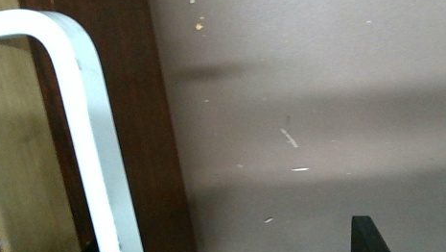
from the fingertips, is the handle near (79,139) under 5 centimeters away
No.

